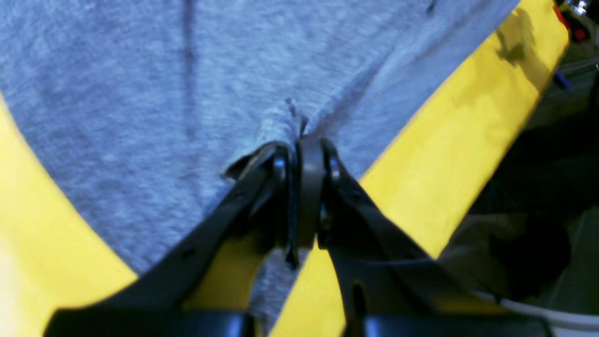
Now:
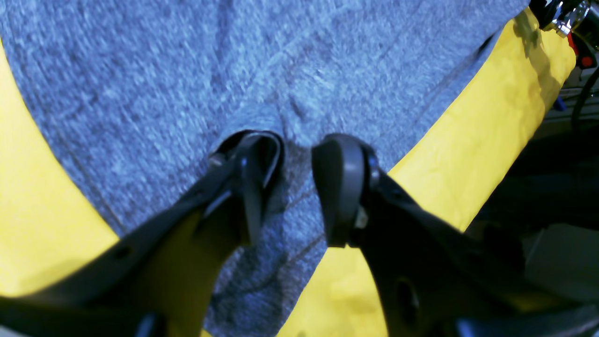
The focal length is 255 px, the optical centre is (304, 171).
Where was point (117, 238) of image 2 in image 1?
[126, 266]
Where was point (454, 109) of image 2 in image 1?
[424, 113]
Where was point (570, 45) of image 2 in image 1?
[559, 20]
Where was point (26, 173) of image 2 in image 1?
[57, 225]
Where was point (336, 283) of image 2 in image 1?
[318, 287]
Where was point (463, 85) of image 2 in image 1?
[431, 88]
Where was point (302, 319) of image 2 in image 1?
[289, 321]
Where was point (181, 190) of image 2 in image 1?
[172, 223]
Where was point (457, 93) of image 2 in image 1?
[425, 97]
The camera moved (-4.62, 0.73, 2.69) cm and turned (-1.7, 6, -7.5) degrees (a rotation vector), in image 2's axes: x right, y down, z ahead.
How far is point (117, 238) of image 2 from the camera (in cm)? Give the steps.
Match in image 1: (126, 266)
Lens distortion: small
With the camera's turn undone = (126, 266) rotated by (1.7, -6, 7.5) degrees = (73, 238)
Disparity in x = 73 - 117 = -44 px
Pixels from centre = 73 - 304 = -231 px
Depth = (focal length · move right - pixels from centre · move ahead) / disparity = (255 · (-4.62) - (-231) · 2.69) / (-44) = (-1178.1 - (-621.39)) / (-44) = -556.71 / (-44) = 12.7 cm
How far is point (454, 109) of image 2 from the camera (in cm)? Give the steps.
Match in image 1: (424, 113)
Lens distortion: small
With the camera's turn undone = (424, 113) rotated by (1.7, -6, 7.5) degrees = (400, 122)
Disparity in x = 400 - 454 = -54 px
Pixels from centre = 400 - 304 = 96 px
Depth = (focal length · move right - pixels from centre · move ahead) / disparity = (255 · (-4.62) - 96 · 2.69) / (-54) = (-1178.1 - 258.24) / (-54) = -1436.34 / (-54) = 26.6 cm
